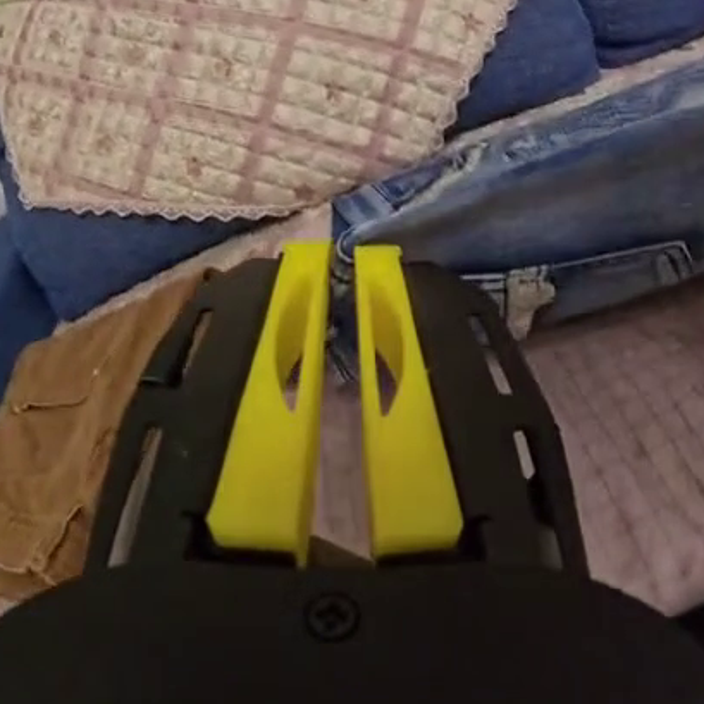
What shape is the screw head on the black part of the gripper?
round
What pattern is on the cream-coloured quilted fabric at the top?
pink plaid with small flowers
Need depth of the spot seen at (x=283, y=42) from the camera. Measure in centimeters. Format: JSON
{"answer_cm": 81.7}
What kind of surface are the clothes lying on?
a pinkish quilted fabric cover
